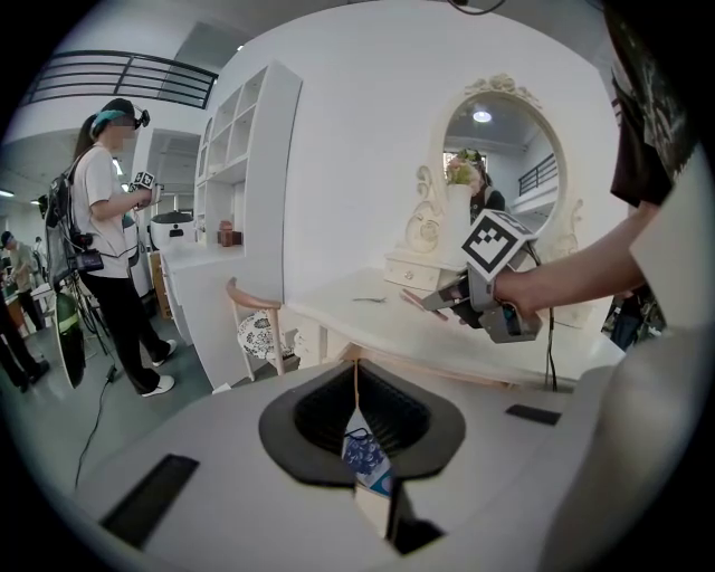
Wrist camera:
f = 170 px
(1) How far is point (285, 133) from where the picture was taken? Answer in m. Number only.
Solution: 0.722
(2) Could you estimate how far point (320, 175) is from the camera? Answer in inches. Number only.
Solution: 29.1
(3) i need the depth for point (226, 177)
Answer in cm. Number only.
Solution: 88.1
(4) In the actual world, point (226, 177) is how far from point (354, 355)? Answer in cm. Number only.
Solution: 137.2
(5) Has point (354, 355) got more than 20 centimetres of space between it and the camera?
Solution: Yes.
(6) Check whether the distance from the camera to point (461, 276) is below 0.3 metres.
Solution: Yes.
